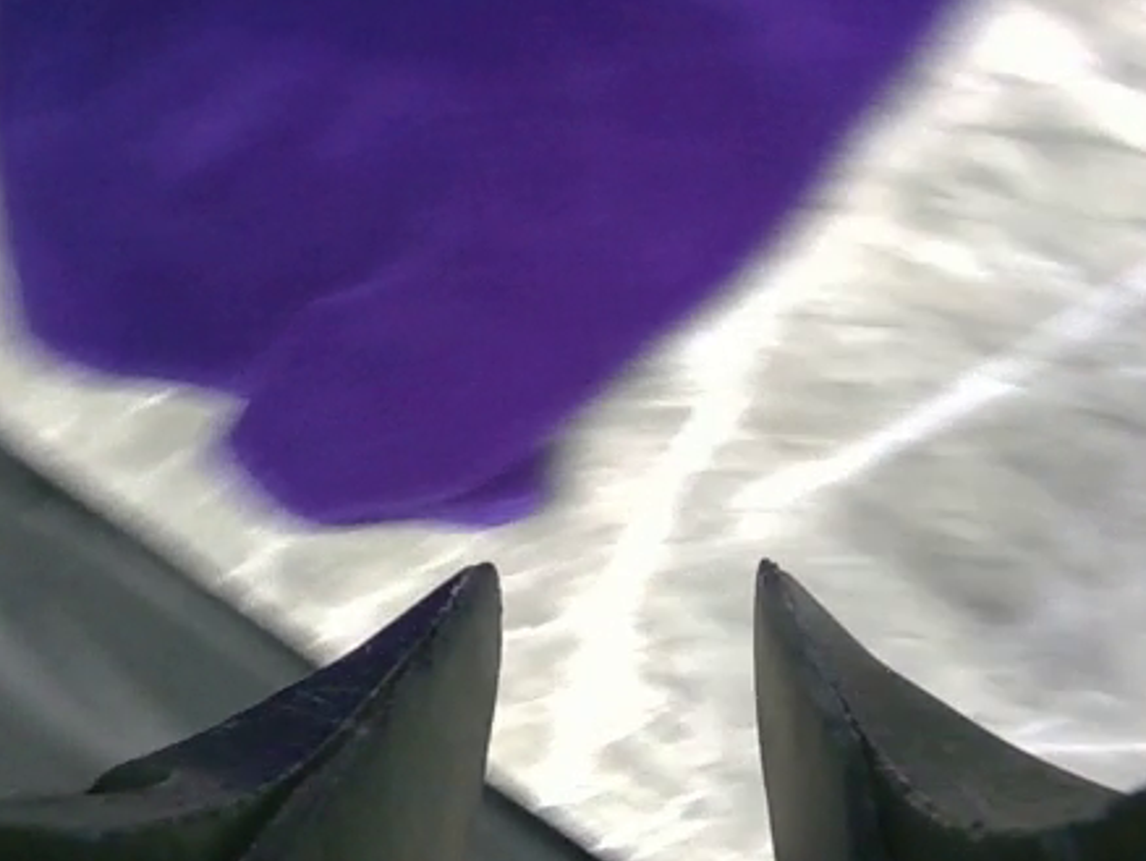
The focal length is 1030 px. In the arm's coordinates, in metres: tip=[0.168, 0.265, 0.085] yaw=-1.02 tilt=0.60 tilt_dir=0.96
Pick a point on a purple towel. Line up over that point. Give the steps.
Purple towel: pixel (385, 132)
Spot straight below the gripper: (732, 440)
Offset right in the image ≈ -0.072 m
Offset up in the image ≈ 0.063 m
Image right, in the arm's axes = (cos(yaw), sin(yaw)) = (cos(-1.02), sin(-1.02)) = (0.523, -0.852)
Image up, in the arm's axes = (-sin(yaw), cos(yaw)) = (0.852, 0.523)
Move = offset right × image right + offset up × image up = -0.072 × (0.523, -0.852) + 0.063 × (0.852, 0.523) = (0.016, 0.094) m
Goal = tip + move = (0.168, 0.265) + (0.016, 0.094) = (0.184, 0.359) m
Length of the move = √(0.016² + 0.094²) = 0.095 m
Lined up before moving (within 0.02 m)? 0.095 ≥ 0.02, so no
